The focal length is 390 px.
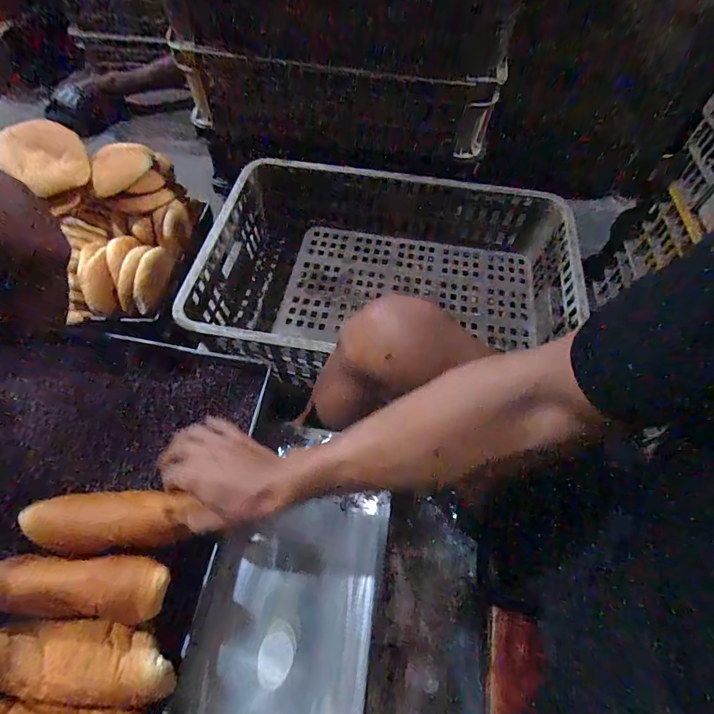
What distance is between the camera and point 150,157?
770 millimetres

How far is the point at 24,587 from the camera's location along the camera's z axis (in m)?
0.302

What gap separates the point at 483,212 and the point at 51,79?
130.7 centimetres

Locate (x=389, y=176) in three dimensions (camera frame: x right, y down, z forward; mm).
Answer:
(62, -344, 757)

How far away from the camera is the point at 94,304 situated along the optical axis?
0.690 meters

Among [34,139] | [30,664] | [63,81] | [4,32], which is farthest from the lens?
[63,81]

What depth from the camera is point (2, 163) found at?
70.1 centimetres

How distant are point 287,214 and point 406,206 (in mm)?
246

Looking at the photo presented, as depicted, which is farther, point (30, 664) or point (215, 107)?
point (215, 107)

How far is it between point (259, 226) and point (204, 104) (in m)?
0.283

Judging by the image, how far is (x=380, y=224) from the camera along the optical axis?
0.856 m

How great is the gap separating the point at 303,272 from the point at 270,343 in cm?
29.6

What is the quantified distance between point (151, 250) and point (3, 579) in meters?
0.574

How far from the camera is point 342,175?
30.52 inches

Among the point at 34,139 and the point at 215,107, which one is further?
the point at 215,107

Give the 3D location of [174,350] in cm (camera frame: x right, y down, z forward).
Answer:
(-23.8, -0.7, 50.2)

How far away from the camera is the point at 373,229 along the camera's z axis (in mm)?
865

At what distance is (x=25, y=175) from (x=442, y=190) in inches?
30.02

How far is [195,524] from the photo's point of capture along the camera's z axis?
14.07 inches

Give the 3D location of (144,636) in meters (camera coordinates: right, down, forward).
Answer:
(-0.184, 0.242, 0.322)

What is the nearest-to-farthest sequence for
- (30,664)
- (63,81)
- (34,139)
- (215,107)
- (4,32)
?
(30,664)
(34,139)
(215,107)
(4,32)
(63,81)

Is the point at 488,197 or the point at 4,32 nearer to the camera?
the point at 488,197

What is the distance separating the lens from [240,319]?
71.8cm
